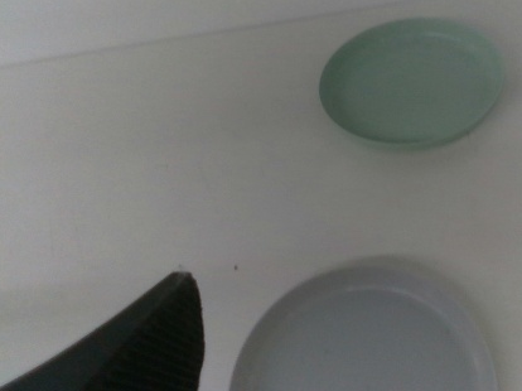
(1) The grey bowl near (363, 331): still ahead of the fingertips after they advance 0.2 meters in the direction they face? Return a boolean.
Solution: True
